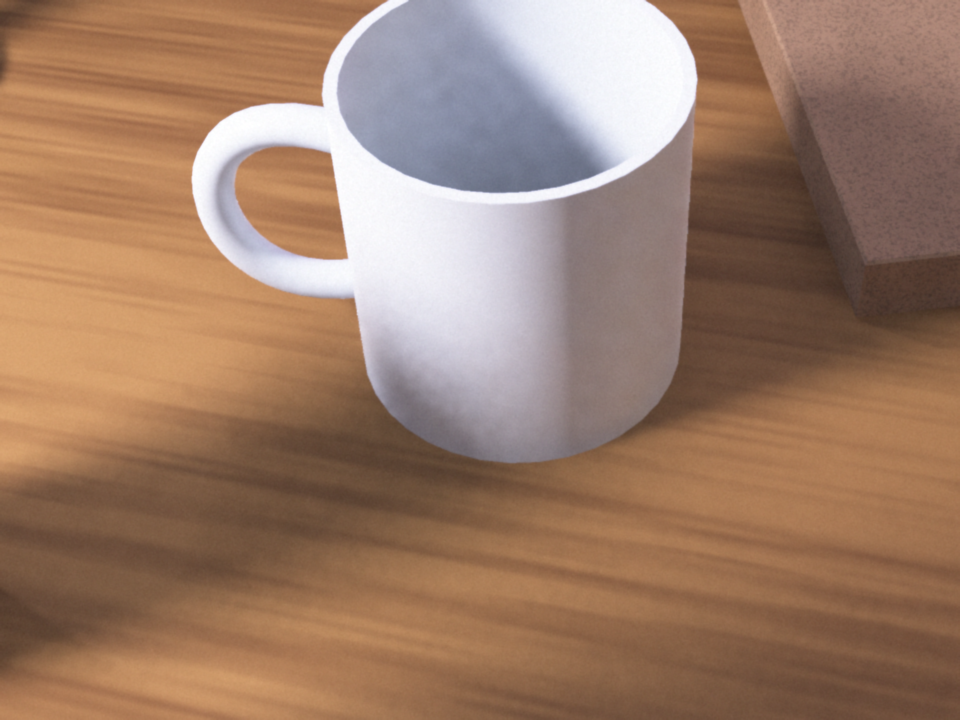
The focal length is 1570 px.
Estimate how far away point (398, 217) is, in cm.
33.1
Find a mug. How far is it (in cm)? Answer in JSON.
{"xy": [490, 275], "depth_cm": 33.4}
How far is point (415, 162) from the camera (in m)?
0.401
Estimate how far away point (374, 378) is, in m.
0.393
